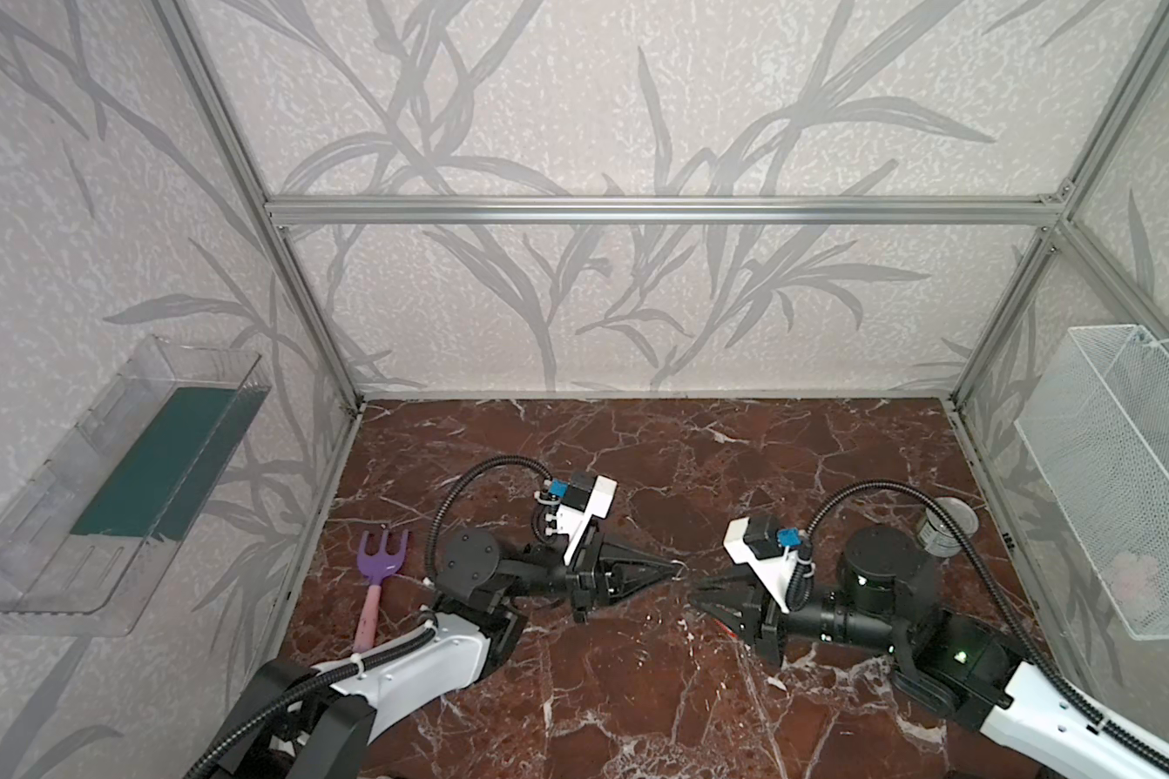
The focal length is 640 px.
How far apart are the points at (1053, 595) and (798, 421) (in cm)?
49.4
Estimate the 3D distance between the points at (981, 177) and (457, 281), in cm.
83.7
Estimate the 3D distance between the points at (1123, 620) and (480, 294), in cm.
101.6
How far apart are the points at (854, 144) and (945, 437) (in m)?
0.555
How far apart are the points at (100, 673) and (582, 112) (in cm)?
89.2
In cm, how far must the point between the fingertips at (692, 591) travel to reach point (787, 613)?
11.0
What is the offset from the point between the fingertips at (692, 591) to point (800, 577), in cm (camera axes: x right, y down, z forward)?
8.7, -3.3, -9.6
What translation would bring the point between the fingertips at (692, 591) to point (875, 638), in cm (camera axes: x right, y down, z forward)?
15.3, 2.1, -9.6
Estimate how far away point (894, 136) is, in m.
0.909
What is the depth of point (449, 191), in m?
0.959
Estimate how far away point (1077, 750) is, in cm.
46.7
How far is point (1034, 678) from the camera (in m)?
0.502
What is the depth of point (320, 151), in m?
0.910
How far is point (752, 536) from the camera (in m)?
0.564
